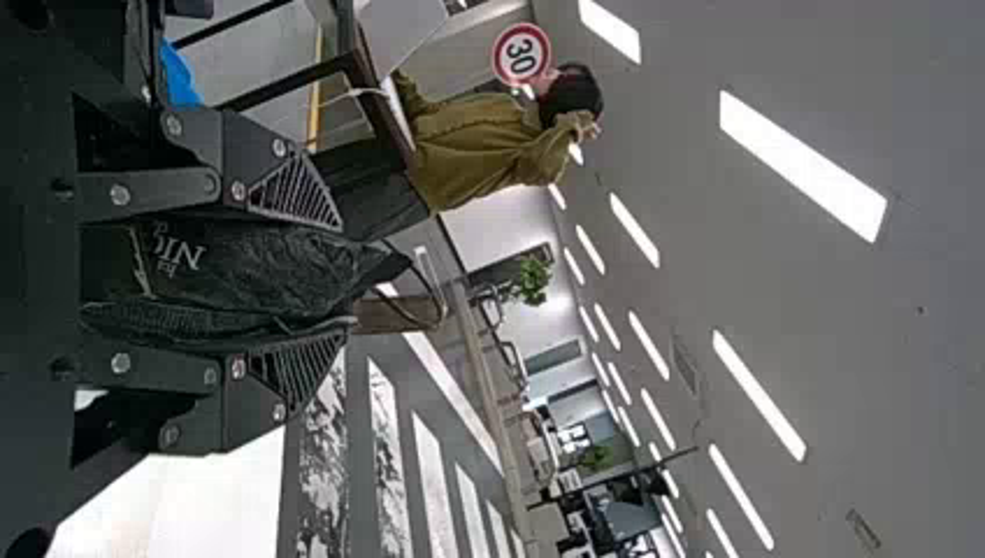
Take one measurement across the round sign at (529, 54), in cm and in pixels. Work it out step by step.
Real size ≈ 43.5 cm
Edges: (493, 54), (549, 54)
Apparent size = 549 - 493 = 56 px
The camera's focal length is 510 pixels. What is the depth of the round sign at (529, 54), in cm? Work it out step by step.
Depth = focal length · real size / apparent size = 510 · 43.5 / 56 = 396.2 cm
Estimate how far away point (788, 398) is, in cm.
383.0
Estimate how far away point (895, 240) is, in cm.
224.2
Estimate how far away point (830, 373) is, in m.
3.144
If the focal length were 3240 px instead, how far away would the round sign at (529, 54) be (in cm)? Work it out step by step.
Depth = focal length · real size / apparent size = 3240 · 43.5 / 56 = 2516.8 cm
